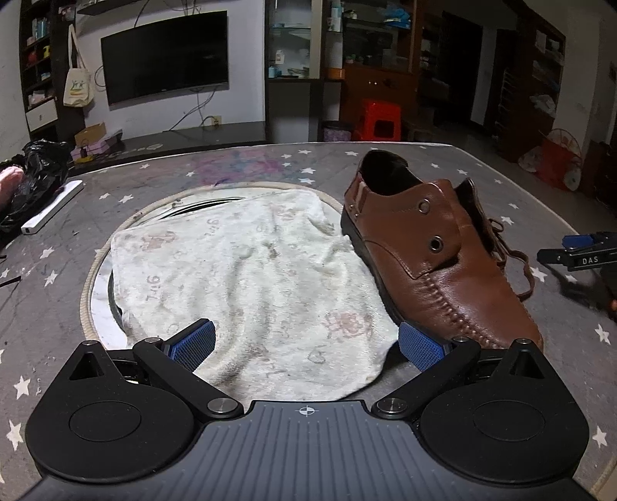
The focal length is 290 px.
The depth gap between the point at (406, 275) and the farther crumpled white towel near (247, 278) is 0.052 m.
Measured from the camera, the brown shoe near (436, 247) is 0.184 m away.
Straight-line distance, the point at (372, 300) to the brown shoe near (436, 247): 0.060 m.
